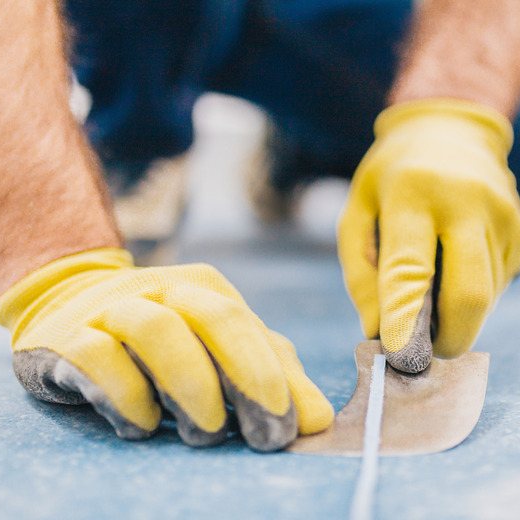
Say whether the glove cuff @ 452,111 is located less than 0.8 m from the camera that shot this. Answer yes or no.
yes
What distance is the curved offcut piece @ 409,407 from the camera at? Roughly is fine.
roughly 0.35 m
